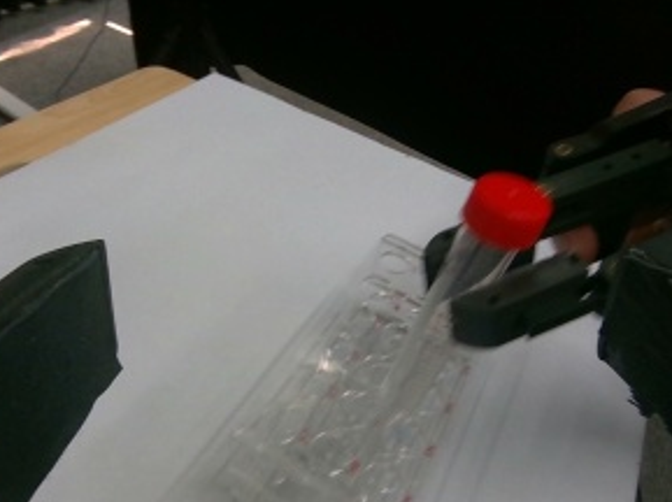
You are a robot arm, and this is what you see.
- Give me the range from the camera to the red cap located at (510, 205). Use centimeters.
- Looks like 13.1 centimeters.
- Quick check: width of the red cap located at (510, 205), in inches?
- 0.8 inches wide.
